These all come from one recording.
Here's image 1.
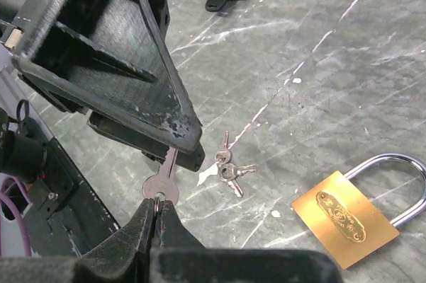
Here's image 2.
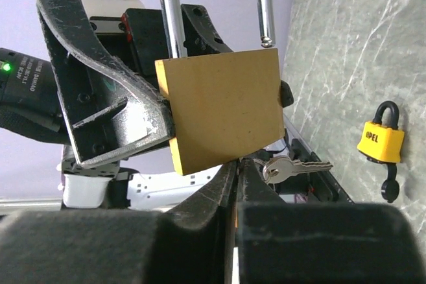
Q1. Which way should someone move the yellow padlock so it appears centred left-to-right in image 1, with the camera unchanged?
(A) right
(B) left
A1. (B) left

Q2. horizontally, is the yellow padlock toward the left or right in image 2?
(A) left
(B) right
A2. (B) right

